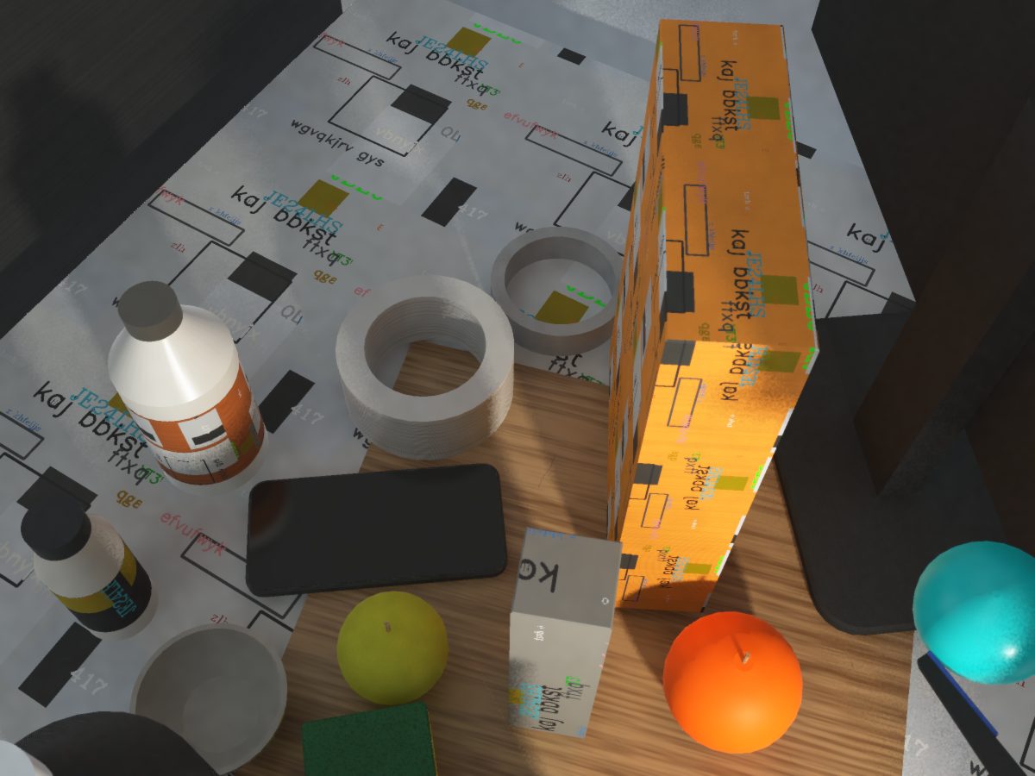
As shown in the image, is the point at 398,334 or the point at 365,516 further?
the point at 398,334

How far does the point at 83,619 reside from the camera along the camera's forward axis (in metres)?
0.584

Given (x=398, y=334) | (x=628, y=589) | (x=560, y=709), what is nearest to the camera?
(x=560, y=709)

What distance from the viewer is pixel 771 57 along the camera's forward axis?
0.477 m

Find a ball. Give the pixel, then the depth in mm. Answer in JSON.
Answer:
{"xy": [979, 612], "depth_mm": 306}

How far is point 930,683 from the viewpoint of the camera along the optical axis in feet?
1.050

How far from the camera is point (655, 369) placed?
1.390 feet

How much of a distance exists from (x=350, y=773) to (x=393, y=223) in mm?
402

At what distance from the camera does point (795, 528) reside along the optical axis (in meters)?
0.643

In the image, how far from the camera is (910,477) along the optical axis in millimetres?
634

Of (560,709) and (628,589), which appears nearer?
(560,709)

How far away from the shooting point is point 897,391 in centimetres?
61.1

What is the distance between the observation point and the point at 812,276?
0.761 metres

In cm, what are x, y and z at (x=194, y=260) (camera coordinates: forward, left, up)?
(76.1, 23.1, 9.1)

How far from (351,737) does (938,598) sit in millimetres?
329

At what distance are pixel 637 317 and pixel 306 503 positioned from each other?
251 mm

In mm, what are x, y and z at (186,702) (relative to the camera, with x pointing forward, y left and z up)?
(586, 182, -173)

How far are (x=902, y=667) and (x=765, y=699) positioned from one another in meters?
0.120
